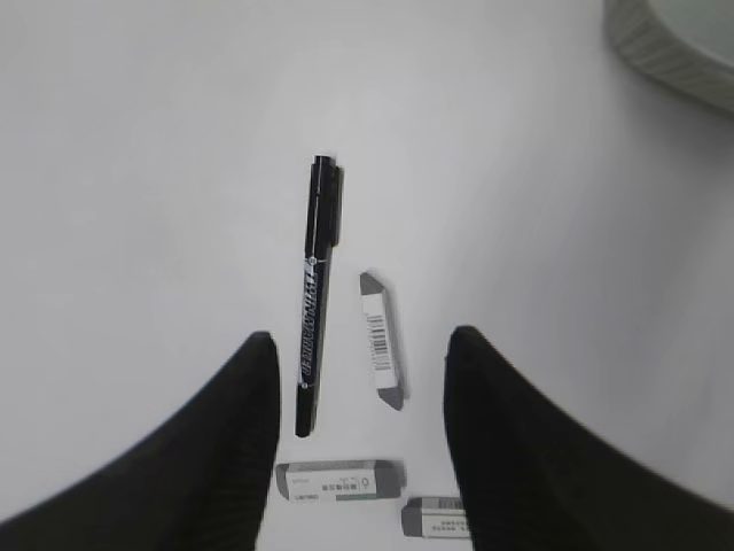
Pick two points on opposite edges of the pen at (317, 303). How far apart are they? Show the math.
Real size: about 13.7 cm
Endpoints: (308, 436), (328, 156)
Size in the image = sqrt((328 - 308)^2 + (436 - 156)^2) = 281 px
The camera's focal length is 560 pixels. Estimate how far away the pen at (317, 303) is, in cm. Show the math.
Depth = focal length * real size / size in the image = 560 * 13.7 / 281 = 27.3 cm
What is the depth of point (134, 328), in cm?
29.1
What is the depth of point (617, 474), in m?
0.07
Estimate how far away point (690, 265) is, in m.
0.25
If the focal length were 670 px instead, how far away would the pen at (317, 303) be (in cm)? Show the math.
Depth = focal length * real size / size in the image = 670 * 13.7 / 281 = 32.7 cm
